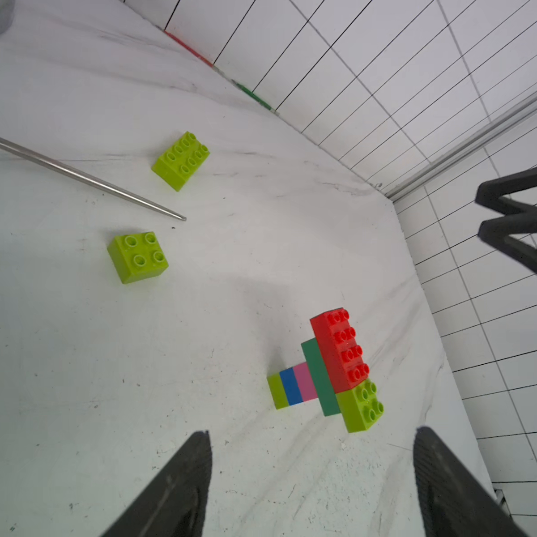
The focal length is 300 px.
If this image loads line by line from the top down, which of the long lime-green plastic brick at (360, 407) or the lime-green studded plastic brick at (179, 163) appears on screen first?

The lime-green studded plastic brick

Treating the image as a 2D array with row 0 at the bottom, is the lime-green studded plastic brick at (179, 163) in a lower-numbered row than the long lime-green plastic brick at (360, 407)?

No

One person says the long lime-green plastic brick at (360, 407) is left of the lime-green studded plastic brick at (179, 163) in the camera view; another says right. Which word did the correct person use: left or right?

Right

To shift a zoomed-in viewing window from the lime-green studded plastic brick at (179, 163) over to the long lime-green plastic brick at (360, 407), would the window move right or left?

Right

